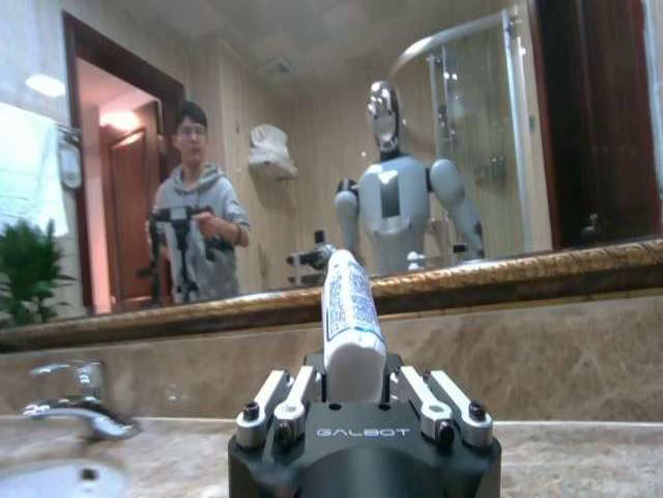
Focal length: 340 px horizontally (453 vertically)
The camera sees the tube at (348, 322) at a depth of 0.2 m.
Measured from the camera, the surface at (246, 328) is 0.6 m away.
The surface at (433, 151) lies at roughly 2.3 m from the camera.
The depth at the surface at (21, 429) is 0.8 m.
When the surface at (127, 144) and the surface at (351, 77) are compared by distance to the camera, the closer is the surface at (127, 144).
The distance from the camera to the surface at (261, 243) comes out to 2.3 m.
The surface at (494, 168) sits 2.2 m from the camera.
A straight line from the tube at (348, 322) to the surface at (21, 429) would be 1.0 m long.
